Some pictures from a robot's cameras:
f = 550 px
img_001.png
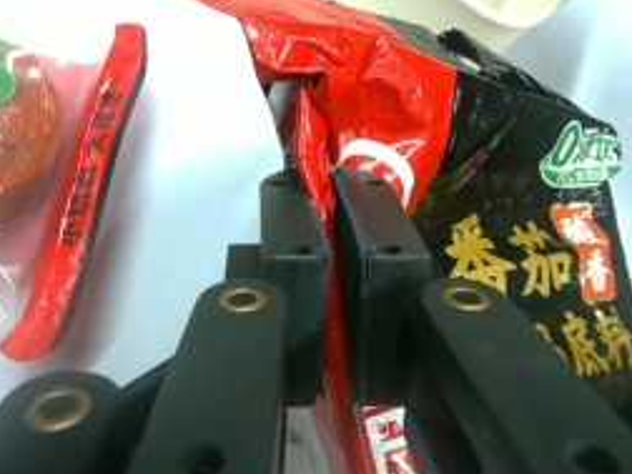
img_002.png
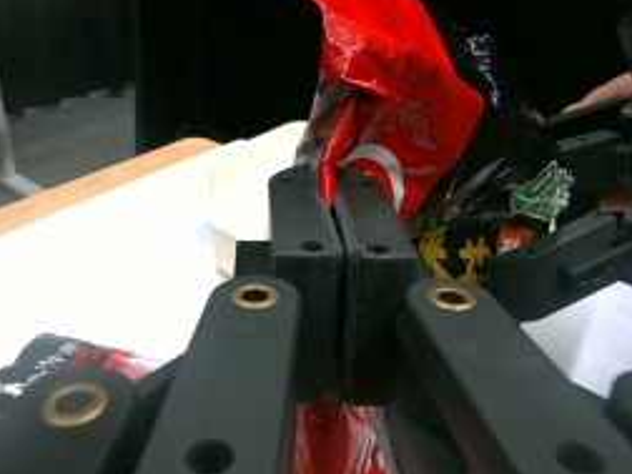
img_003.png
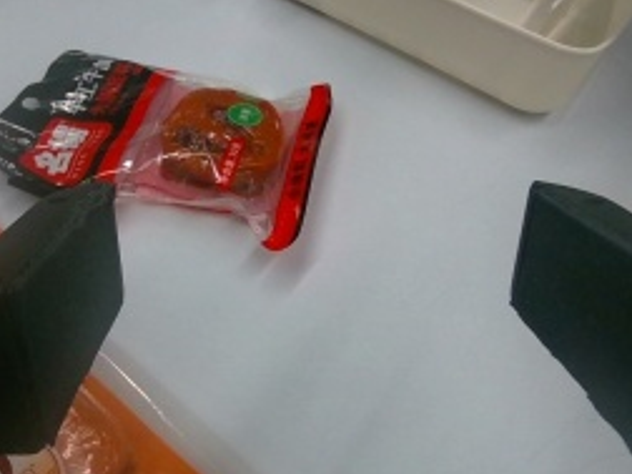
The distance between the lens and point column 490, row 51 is 300 millimeters.
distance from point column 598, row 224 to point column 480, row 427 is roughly 148 millimeters
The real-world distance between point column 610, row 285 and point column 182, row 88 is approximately 239 millimeters.
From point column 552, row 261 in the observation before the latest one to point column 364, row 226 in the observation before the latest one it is 95 millimeters.
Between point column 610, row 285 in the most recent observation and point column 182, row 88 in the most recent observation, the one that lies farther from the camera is point column 182, row 88 in the most recent observation.
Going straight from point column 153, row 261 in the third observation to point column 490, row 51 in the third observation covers 210 millimeters.
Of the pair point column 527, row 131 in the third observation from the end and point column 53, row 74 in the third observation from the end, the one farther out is point column 53, row 74 in the third observation from the end.
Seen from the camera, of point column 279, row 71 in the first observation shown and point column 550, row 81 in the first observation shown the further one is point column 550, row 81 in the first observation shown.
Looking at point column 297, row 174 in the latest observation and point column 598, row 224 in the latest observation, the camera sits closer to point column 598, row 224 in the latest observation.
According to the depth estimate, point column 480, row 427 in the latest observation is 212 millimeters from the camera.
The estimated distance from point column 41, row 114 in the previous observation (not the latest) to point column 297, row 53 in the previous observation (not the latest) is 1515 millimeters.
